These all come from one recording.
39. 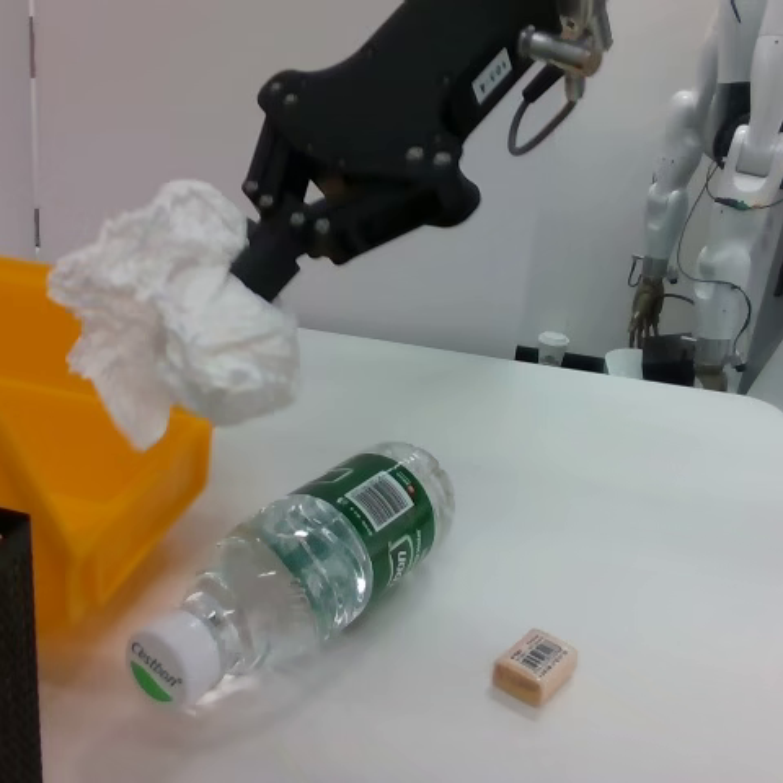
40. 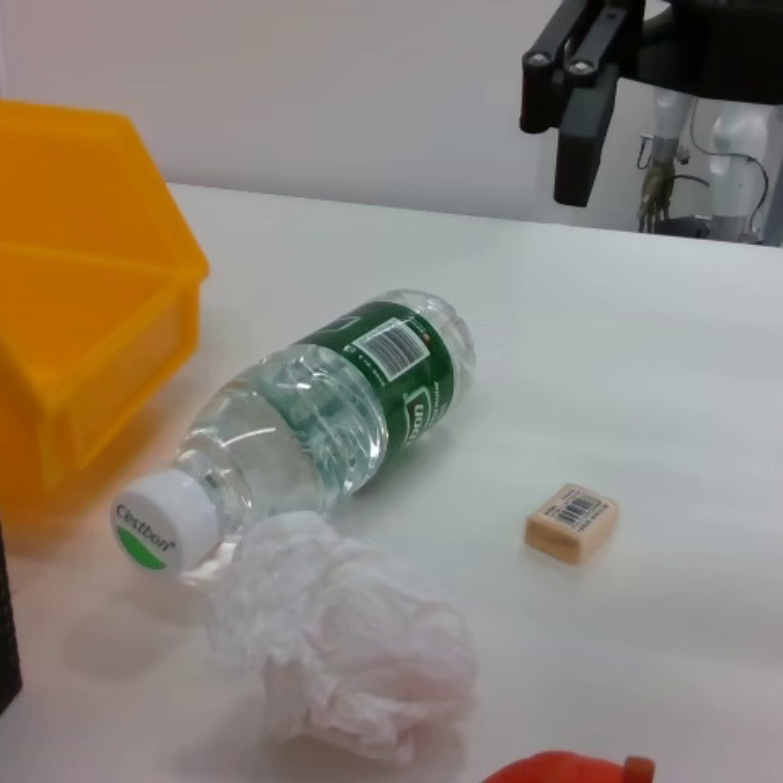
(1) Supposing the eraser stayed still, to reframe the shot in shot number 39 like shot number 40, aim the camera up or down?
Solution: down
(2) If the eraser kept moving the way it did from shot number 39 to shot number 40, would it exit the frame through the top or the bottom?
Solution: the top
